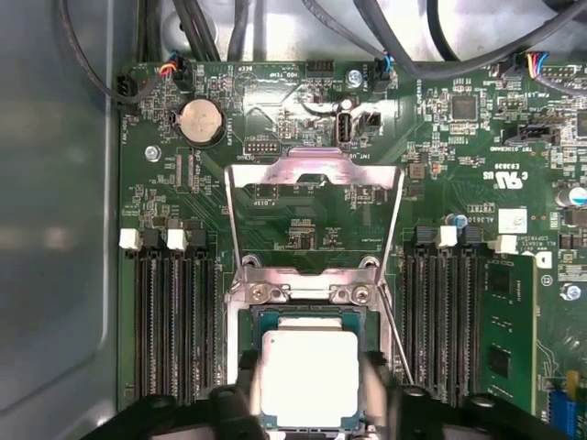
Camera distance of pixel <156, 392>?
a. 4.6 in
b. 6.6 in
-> b. 6.6 in
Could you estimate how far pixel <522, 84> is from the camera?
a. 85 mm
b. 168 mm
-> b. 168 mm
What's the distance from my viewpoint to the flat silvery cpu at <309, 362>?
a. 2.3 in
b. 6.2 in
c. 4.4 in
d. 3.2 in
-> b. 6.2 in
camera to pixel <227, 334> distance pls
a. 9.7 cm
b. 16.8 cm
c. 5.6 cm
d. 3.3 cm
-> b. 16.8 cm
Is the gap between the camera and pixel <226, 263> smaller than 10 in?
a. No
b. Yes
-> b. Yes
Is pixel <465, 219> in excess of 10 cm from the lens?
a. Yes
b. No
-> a. Yes
